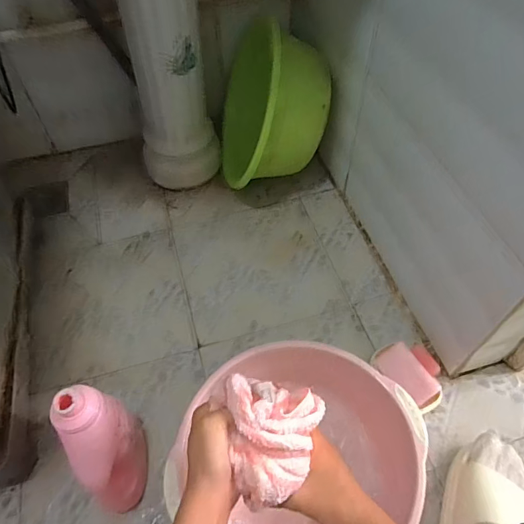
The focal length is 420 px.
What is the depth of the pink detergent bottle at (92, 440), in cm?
56.1
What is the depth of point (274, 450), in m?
0.362
